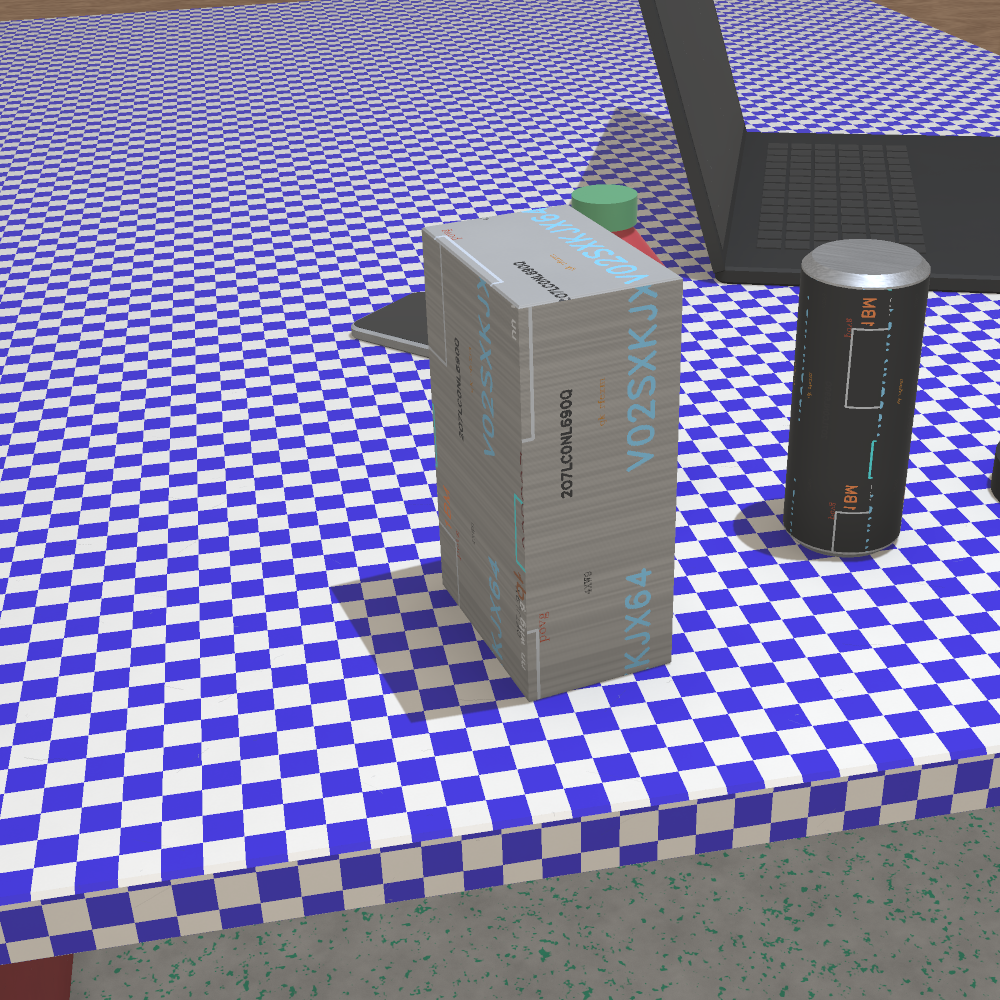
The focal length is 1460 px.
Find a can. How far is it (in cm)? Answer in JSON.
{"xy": [854, 394], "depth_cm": 61.3}
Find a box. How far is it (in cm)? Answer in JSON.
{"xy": [555, 442], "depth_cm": 51.9}
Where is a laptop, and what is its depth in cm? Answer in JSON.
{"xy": [816, 175], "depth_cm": 112.7}
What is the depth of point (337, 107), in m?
1.419
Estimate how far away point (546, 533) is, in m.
0.535
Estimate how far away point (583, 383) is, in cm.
51.2
